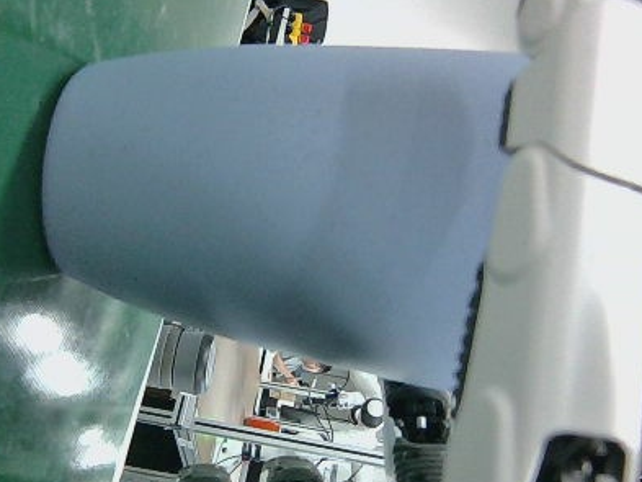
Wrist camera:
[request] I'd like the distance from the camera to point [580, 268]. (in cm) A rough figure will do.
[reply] Approximately 7 centimetres.
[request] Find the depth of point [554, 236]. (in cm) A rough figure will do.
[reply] That's 7 centimetres.
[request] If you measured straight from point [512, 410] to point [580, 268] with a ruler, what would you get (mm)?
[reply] Best guess: 14 millimetres.
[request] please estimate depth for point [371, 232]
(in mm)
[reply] Point [371, 232] sits about 118 millimetres away.
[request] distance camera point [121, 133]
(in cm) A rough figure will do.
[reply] 13 centimetres.
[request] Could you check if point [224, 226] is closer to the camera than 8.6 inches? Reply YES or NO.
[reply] YES.
